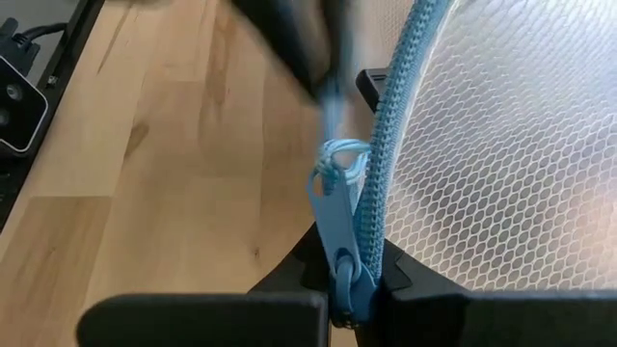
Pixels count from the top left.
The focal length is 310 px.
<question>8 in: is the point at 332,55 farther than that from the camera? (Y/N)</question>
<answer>N</answer>
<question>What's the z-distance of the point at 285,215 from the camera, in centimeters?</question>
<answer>Roughly 18.4 cm</answer>
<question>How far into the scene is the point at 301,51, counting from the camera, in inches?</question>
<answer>Roughly 4.3 in</answer>
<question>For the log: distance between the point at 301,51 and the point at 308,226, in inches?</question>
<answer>Roughly 4.1 in</answer>
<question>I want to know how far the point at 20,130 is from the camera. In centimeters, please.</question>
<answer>Roughly 17.6 cm</answer>
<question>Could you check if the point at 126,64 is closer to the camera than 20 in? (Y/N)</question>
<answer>Y</answer>
